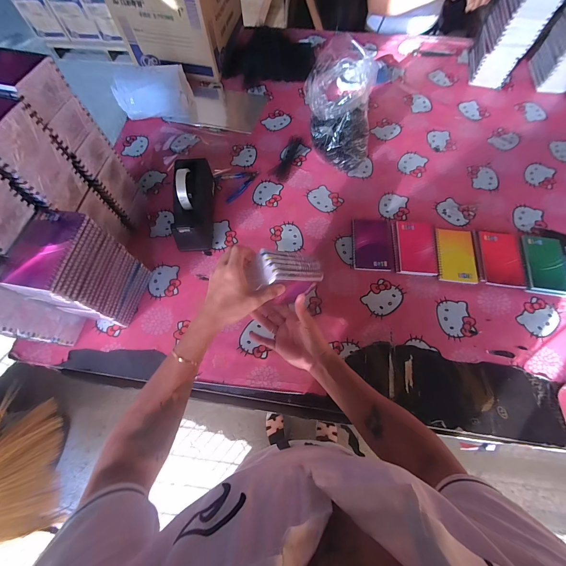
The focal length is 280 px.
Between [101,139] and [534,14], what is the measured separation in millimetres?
1074

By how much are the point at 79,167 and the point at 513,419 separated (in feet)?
3.02

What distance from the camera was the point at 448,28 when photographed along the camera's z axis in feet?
6.14

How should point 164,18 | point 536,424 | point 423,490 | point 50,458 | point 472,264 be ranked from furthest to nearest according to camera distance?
point 50,458 → point 164,18 → point 472,264 → point 536,424 → point 423,490

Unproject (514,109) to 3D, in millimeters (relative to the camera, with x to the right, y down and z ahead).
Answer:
(691, -518, 839)

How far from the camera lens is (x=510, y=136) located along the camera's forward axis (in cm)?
79.3

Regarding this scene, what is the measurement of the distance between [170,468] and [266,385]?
1.05 m

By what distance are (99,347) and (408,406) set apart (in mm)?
634

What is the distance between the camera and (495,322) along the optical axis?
1.938 ft

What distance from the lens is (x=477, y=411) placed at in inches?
20.77

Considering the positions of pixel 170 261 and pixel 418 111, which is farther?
pixel 418 111

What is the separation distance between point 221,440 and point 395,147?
137.5cm

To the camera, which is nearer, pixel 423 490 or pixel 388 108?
pixel 423 490

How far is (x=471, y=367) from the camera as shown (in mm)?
559

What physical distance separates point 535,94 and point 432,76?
1.020ft

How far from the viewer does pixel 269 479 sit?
0.849 ft

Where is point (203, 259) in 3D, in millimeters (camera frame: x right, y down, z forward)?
(-187, -55, 663)

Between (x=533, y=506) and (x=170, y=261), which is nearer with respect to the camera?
(x=170, y=261)

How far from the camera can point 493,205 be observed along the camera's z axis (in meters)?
0.70

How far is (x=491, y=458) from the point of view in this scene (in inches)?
52.46

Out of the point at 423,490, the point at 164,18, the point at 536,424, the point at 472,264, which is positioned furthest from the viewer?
the point at 164,18

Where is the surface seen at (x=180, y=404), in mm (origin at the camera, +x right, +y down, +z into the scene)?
(-141, 167, 386)

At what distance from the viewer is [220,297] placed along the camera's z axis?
412mm
